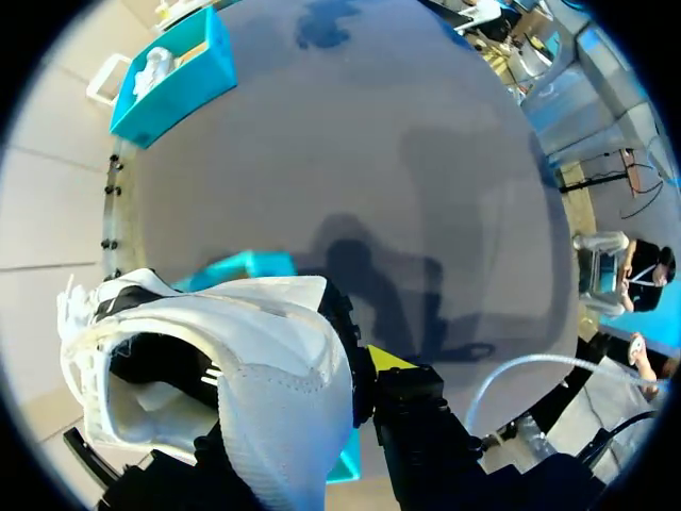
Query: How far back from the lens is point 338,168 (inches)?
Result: That's 13.8 in.
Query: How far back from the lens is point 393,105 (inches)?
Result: That's 13.5 in.
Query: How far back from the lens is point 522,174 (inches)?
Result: That's 13.1 in.
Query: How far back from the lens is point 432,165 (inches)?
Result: That's 13.5 in.
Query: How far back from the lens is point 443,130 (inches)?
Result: That's 13.4 in.
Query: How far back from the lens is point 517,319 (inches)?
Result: That's 13.5 in.
